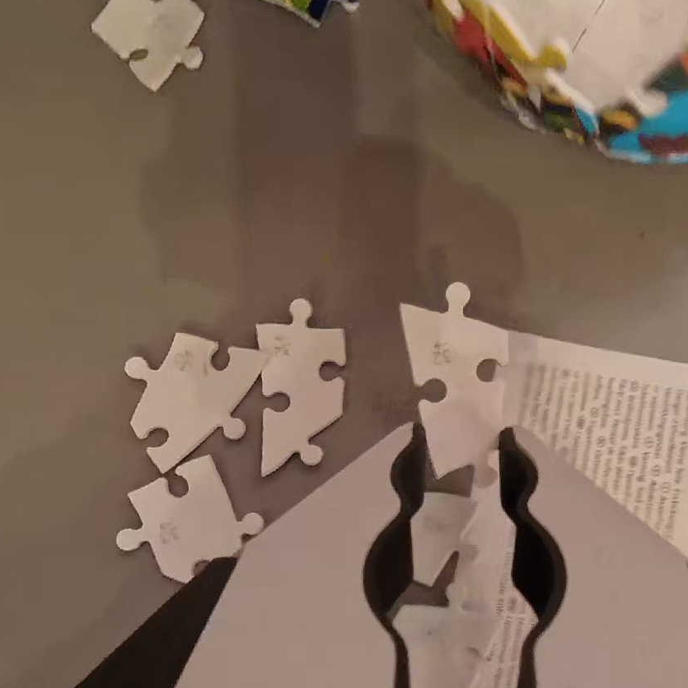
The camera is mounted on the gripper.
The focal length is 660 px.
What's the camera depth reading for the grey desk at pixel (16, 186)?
about 21.7 cm

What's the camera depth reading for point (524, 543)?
about 9.8 cm

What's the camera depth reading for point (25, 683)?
about 17.1 cm

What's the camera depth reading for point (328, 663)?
about 7.3 cm

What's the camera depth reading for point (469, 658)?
about 15.5 cm

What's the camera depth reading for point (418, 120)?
about 20.6 cm

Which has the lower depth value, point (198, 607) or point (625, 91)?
point (198, 607)

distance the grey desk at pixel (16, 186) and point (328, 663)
about 18.3 cm

